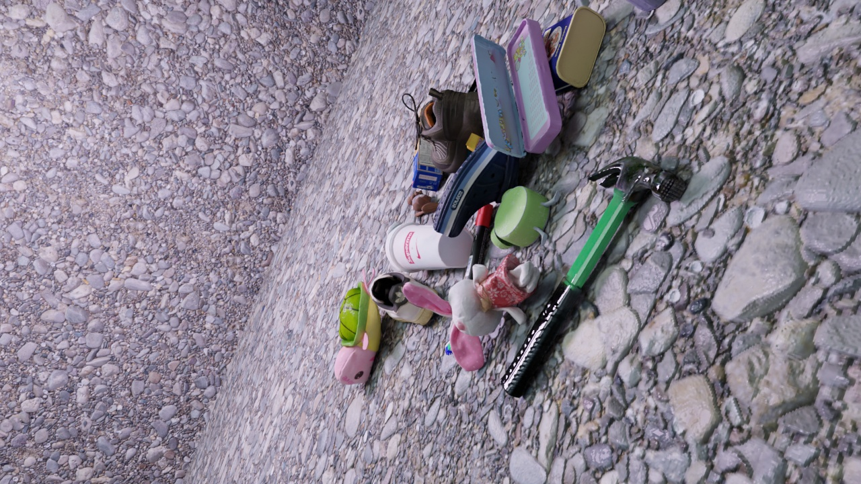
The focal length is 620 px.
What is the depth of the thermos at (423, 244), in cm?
109.8
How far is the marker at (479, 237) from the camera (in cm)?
99.3
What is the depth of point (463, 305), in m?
0.789
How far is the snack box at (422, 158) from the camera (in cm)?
132.2
